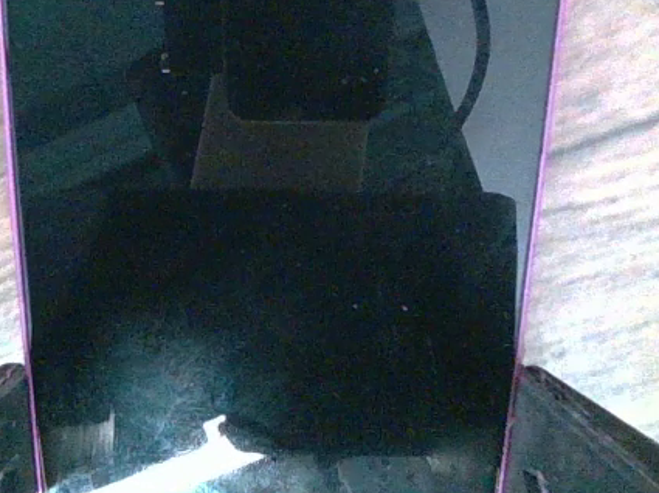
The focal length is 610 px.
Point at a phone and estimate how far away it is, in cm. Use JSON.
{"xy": [279, 28], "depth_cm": 7.7}
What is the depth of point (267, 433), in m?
0.089
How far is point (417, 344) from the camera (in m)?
0.086
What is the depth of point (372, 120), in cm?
7.9
